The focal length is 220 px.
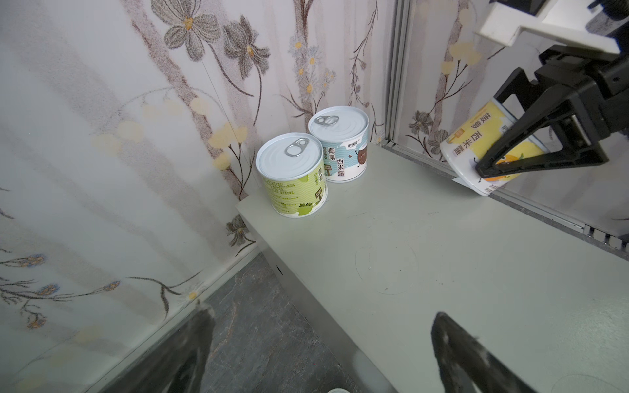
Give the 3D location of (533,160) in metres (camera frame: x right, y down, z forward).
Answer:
(0.185, -0.027, 0.191)

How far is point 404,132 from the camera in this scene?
2.992 ft

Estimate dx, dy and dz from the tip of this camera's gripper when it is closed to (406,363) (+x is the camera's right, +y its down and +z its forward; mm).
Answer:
(64, 68, 70)

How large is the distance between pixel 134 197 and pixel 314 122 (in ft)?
1.227

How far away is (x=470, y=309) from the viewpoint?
0.181 metres

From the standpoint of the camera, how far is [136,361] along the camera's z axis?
509 millimetres

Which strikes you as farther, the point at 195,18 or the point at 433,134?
the point at 433,134

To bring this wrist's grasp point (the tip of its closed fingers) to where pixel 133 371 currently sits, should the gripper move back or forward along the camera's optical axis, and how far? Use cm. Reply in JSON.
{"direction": "back", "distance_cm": 3.3}

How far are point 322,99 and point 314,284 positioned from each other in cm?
54.5

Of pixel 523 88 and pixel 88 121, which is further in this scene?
pixel 88 121

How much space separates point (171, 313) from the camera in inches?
22.40

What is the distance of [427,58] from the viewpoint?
2.298ft

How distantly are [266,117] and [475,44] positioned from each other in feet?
1.943

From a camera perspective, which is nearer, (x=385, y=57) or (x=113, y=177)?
(x=113, y=177)

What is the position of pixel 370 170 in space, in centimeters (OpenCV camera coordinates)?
(6.7, -3.0, 30.0)

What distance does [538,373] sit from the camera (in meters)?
0.152

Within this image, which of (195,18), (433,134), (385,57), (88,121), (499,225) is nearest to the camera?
(499,225)

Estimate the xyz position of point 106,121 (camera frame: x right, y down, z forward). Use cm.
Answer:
(-33.3, -10.5, 33.9)

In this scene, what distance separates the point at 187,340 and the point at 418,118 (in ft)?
3.012

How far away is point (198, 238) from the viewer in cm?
54.0

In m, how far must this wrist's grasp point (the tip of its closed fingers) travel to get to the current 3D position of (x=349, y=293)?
0.115

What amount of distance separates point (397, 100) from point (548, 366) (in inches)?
32.80

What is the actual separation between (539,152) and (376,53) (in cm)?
64.7

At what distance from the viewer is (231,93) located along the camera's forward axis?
453mm

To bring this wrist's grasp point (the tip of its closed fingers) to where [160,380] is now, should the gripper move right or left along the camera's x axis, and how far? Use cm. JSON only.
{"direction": "left", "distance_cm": 4.7}

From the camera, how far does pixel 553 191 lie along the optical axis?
25.63 inches

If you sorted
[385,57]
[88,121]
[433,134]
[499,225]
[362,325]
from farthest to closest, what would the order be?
[433,134]
[385,57]
[88,121]
[499,225]
[362,325]
